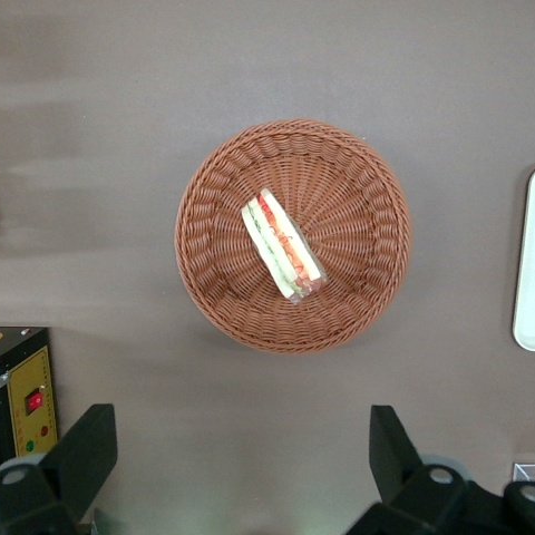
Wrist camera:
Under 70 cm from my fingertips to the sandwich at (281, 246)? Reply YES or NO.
YES
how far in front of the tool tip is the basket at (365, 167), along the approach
391 mm or so.
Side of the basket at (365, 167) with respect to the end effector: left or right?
Should be right.
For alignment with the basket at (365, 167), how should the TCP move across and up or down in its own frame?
It's 121 mm to the right and 119 mm up in the gripper's frame.
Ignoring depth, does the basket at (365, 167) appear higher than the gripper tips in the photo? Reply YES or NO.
YES.
